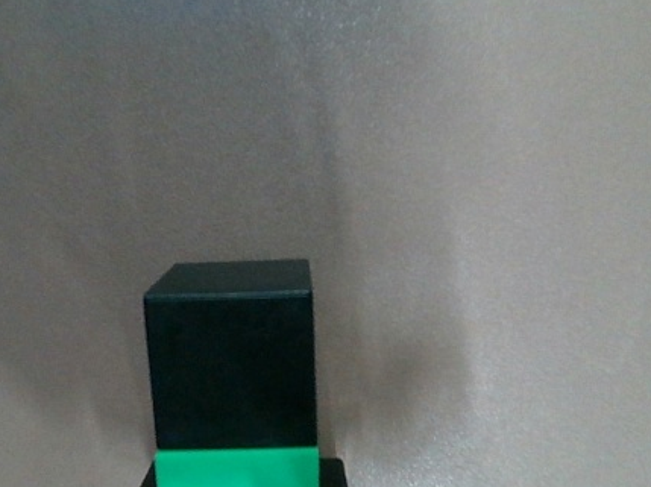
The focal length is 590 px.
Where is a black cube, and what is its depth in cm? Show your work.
Pixel: (229, 325)
Edge pixels: (149, 358), (313, 352)
Span in pixels = √((313 - 149)² + (358 - 352)²) = 164 px
Real span ≈ 3.3 cm
Distance from the camera = focal length · real span / span in pixels = 590 · 3.3 / 164 = 11.9 cm
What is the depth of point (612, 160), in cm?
15.3
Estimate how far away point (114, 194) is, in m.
0.161
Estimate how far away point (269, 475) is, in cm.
12.1
